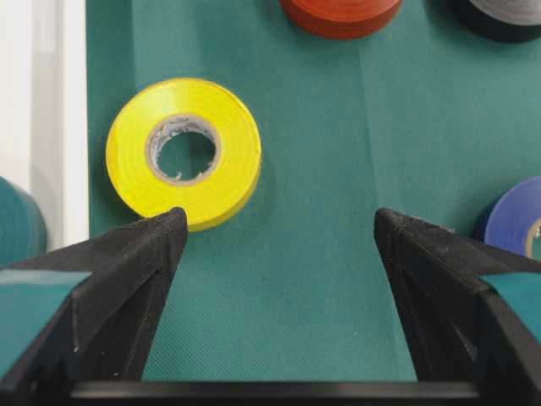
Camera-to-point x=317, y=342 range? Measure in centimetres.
25.0

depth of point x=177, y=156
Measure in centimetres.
27.2

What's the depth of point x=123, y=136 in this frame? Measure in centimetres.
25.7

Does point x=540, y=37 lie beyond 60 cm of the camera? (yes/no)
no

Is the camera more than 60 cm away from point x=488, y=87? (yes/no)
no

